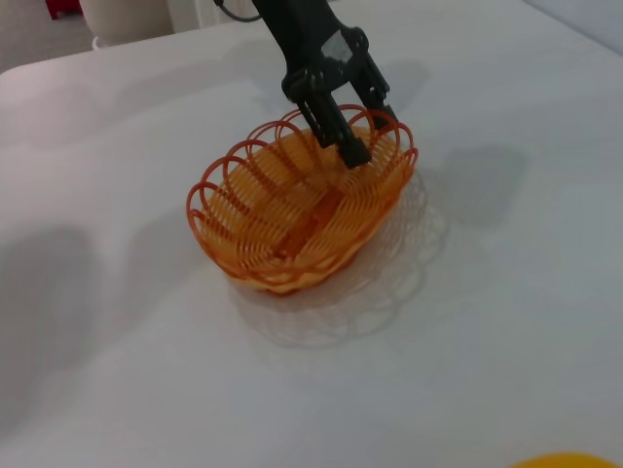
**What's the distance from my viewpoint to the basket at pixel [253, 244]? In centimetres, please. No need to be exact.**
39 cm.

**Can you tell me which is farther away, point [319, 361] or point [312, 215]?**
Point [312, 215].

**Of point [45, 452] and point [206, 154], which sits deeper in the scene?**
Point [206, 154].

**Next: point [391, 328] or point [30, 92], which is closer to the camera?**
Point [391, 328].

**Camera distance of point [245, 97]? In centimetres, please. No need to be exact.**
56 cm.

